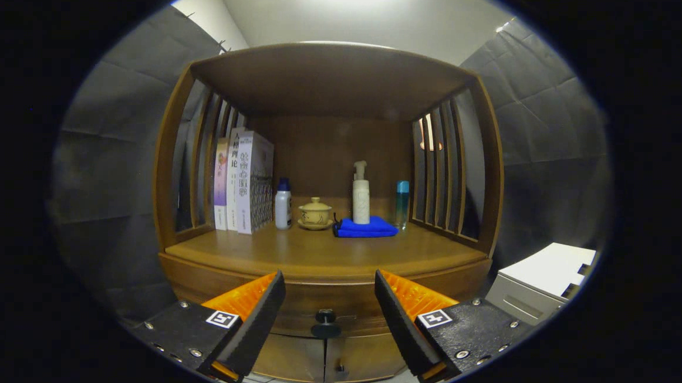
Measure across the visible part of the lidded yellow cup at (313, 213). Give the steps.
Actual size: about 7.9 cm
Edge pixels: (299, 213), (333, 213)
Apparent size = 333 - 299 = 34 px
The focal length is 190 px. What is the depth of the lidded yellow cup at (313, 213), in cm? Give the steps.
Distance = focal length * actual size / apparent size = 190 * 7.9 / 34 = 44.1 cm
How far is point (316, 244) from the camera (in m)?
0.343
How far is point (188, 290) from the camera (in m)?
0.201
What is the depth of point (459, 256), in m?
0.250
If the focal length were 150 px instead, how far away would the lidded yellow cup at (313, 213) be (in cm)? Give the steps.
Distance = focal length * actual size / apparent size = 150 * 7.9 / 34 = 34.9 cm
